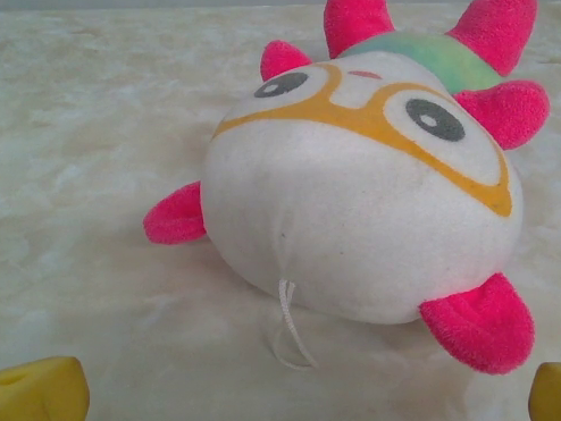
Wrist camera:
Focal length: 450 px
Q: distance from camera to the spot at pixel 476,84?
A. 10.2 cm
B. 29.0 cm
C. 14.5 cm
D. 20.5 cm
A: D
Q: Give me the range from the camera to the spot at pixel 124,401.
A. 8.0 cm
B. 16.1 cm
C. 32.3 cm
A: B
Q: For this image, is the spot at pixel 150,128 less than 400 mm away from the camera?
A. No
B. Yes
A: B
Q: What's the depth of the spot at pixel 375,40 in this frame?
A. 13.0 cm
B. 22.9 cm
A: B
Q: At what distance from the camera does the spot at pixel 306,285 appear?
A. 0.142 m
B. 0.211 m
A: A
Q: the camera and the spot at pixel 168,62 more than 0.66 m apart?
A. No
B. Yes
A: A
